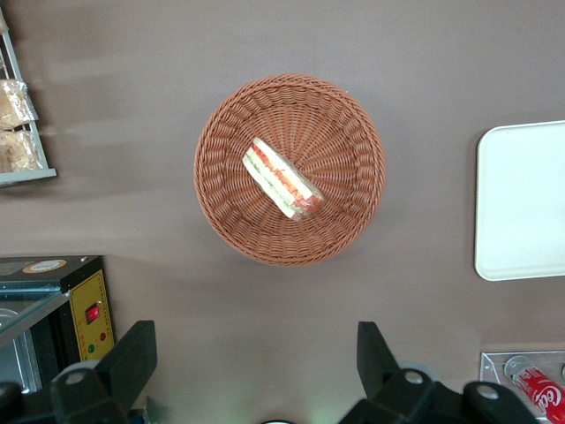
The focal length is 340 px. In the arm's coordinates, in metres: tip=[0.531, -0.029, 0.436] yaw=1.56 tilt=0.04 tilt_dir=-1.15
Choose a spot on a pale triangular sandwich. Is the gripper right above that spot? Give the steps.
Pale triangular sandwich: at (282, 179)
Where the gripper would land: (283, 212)
Error right in the image: about -0.001 m
Error up in the image: about 0.044 m
Image right, in the arm's axes = (cos(yaw), sin(yaw)) = (cos(1.56), sin(1.56)) = (0.011, 1.000)
Image up, in the arm's axes = (-sin(yaw), cos(yaw)) = (-1.000, 0.011)
Move = error right * image right + error up * image up = -0.001 * (0.011, 1.000) + 0.044 * (-1.000, 0.011) = (-0.044, -0.001) m
New position = tip + move = (0.531, -0.029) + (-0.044, -0.001) = (0.487, -0.030) m
Distance to move = sqrt((-0.044)^2 + (-0.001)^2) = 0.044 m
Lined up (within 0.02 m)? 0.044 >= 0.02, so no
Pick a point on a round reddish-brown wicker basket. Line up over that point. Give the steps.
Round reddish-brown wicker basket: at (232, 222)
Where the gripper would land: (283, 212)
Error right in the image: about -0.090 m
Error up in the image: about -0.031 m
Image right, in the arm's axes = (cos(yaw), sin(yaw)) = (cos(1.56), sin(1.56)) = (0.011, 1.000)
Image up, in the arm's axes = (-sin(yaw), cos(yaw)) = (-1.000, 0.011)
Move = error right * image right + error up * image up = -0.090 * (0.011, 1.000) + (-0.031) * (-1.000, 0.011) = (0.030, -0.090) m
New position = tip + move = (0.531, -0.029) + (0.030, -0.090) = (0.561, -0.119) m
Distance to move = sqrt(0.030^2 + (-0.090)^2) = 0.095 m
Lined up to begin with (within 0.02 m)? 0.095 >= 0.02, so no
